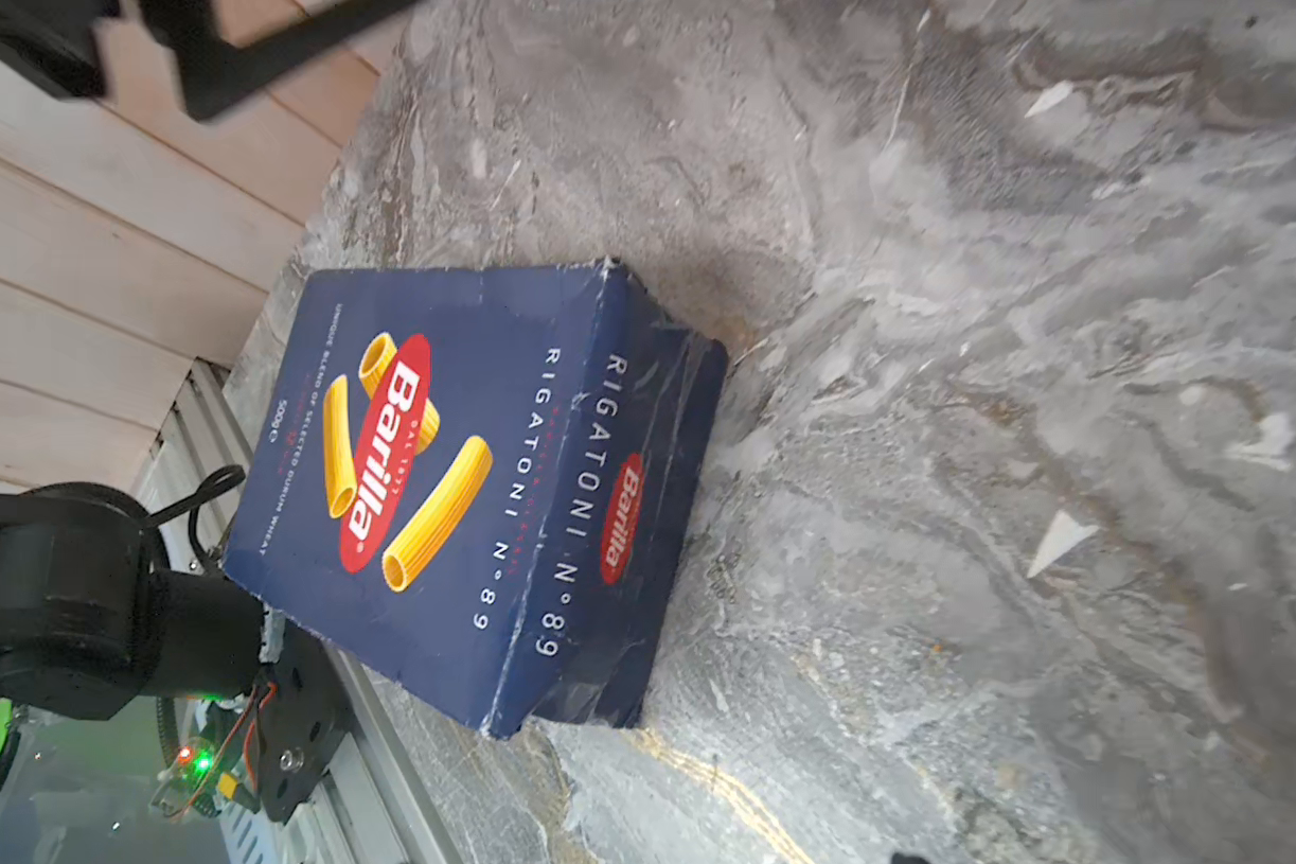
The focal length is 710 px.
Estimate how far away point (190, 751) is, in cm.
42.1
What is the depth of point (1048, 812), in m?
0.177
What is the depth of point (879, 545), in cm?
21.9
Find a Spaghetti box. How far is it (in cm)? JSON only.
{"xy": [494, 409], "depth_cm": 23.7}
